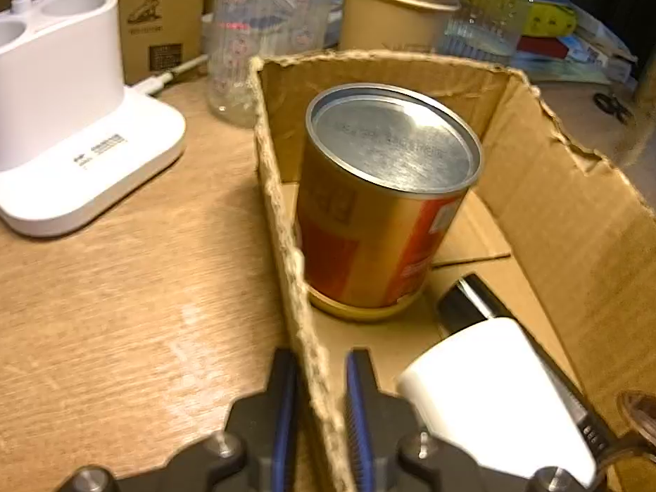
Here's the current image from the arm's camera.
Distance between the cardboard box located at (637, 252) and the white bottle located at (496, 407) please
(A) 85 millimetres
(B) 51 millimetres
A
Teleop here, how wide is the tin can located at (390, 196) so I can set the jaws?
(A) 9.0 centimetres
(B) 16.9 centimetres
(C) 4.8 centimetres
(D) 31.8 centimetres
C
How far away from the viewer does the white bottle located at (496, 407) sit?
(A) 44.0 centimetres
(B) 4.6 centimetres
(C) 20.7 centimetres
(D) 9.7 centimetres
D
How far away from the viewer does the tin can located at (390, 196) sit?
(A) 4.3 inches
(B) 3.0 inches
A
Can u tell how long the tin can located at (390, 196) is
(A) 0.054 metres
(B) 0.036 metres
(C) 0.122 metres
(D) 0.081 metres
D
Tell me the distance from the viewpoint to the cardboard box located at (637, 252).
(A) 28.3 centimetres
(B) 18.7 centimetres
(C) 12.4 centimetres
C
